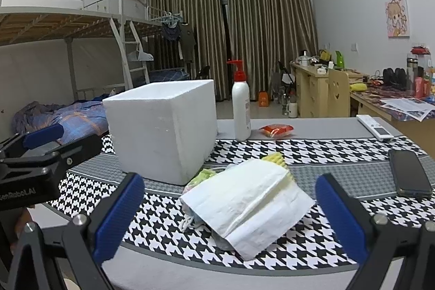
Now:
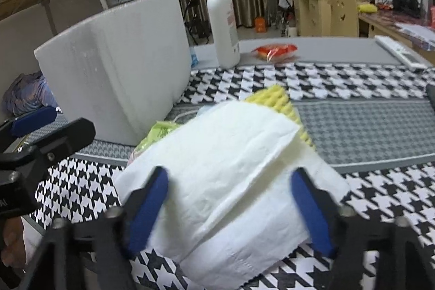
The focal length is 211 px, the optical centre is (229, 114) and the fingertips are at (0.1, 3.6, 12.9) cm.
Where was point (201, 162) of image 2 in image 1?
[239, 186]
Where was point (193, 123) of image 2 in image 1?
[228, 170]
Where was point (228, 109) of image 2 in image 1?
[249, 163]
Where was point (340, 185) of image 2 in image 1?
[310, 202]
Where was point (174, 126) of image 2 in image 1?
[214, 173]
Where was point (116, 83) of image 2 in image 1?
[179, 142]
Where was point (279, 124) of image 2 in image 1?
[279, 170]
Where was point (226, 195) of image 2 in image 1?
[252, 200]
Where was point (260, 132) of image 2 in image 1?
[269, 172]
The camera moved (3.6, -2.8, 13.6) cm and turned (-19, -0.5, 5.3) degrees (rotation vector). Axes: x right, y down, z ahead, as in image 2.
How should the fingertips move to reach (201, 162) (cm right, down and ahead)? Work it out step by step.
Same point in image 1: (239, 186)
Lens distortion: small
Without the rotation = (239, 186) rotated by (19, 0.5, -5.3) degrees = (243, 112)
Shift in y = 112 − 162 = -50 px
Pixels from centre = 112 − 114 = -2 px
Depth = (focal length × move down − pixels from centre × move ahead) ÷ shift = (211 × (-2.8) − (-2) × 13.6) ÷ (-50) = (-590.8 − (-27.2)) ÷ (-50) = -563.6 ÷ (-50) = 11.3 cm
Right of the camera = (x − centre x) × depth ÷ focal length = (201 − 229) × 11.3 ÷ 211 = -1.5 cm
Down from the camera = (y − centre y) × depth ÷ focal length = (162 − 114) × 11.3 ÷ 211 = 2.6 cm
From the fingertips = (right, down, depth) − fingertips = (-1.5, 2.6, 11.3) − (0.1, 3.6, 12.9) = (-1.6, -1.0, -1.6) cm
Would closing now pinch that exact spot? maybe
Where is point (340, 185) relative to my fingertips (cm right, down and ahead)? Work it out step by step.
Same point in image 1: (310, 202)
Lens distortion: too large to triangulate
Estimated depth ≈ 11.3 cm
Right of the camera ≈ 6.9 cm
Down from the camera ≈ 4.4 cm
From the fingertips = (right, down, depth) − fingertips = (6.9, 4.4, 11.3) − (0.1, 3.6, 12.9) = (6.8, 0.8, -1.6) cm
Would closing now pinch that exact spot? no
